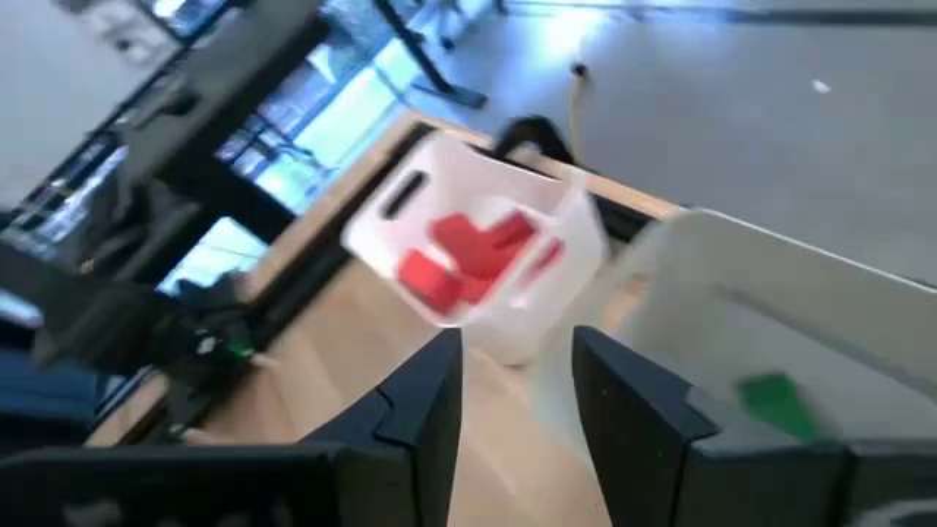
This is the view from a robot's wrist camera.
If the end effector travels 44 cm straight along where it's pointed, does it stop short of the red blocks at (x=467, y=262)? Return a boolean. Answer: false
distance left right from fingers to the red blocks at (x=467, y=262)? Answer: left: 2.0 cm
